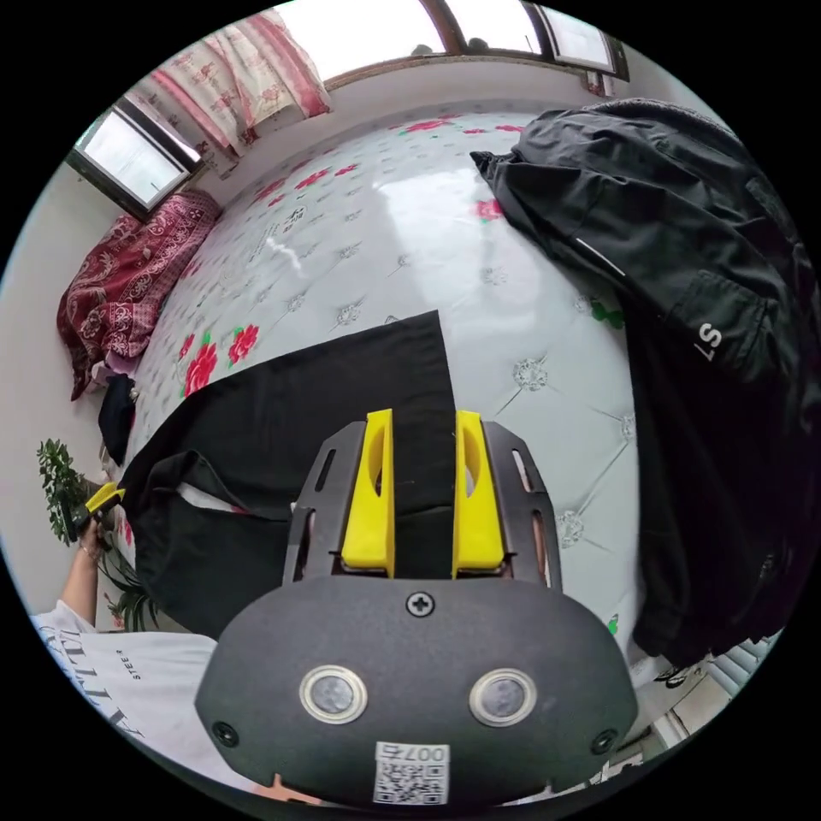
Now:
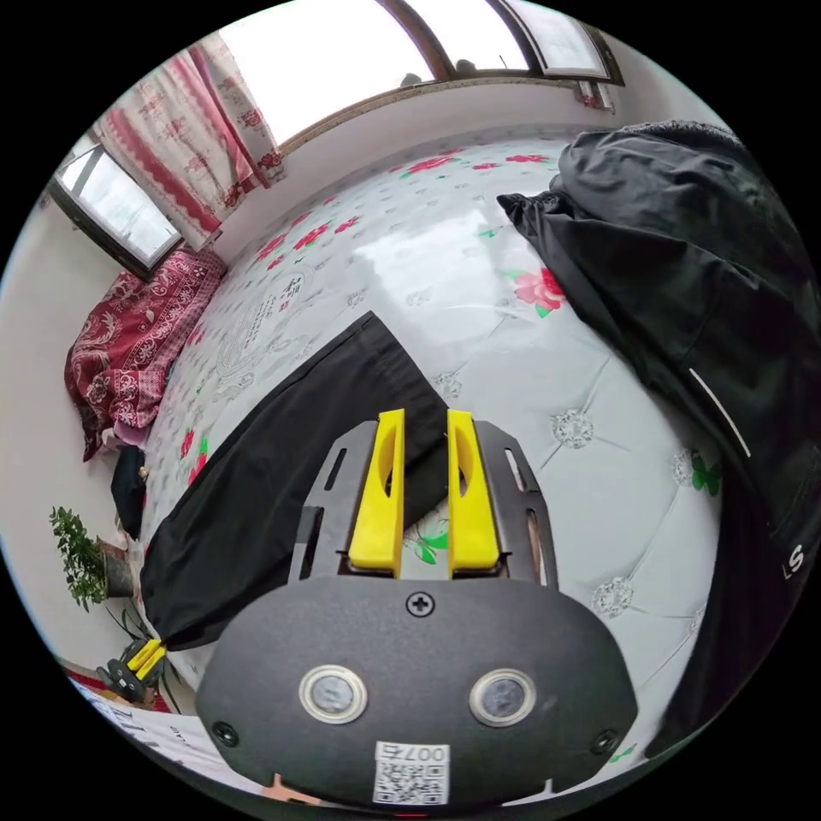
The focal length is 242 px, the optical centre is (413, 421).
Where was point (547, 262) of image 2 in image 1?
[496, 195]
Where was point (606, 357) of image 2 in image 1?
[525, 245]
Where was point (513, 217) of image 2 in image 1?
[480, 168]
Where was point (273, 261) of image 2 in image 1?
[274, 199]
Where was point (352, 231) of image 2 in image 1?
[351, 174]
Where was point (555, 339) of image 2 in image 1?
[490, 234]
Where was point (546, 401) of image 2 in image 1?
[477, 263]
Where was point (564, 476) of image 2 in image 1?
[486, 300]
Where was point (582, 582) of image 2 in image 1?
[503, 362]
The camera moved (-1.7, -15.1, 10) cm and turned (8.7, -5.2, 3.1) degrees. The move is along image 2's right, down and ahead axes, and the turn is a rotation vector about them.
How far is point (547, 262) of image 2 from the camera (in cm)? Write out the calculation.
Same point in image 1: (496, 195)
Lens distortion: too large to triangulate
Estimated depth ≈ 23.6 cm
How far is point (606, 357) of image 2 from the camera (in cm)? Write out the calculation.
Same point in image 1: (525, 245)
Lens distortion: too large to triangulate
Estimated depth ≈ 18.5 cm
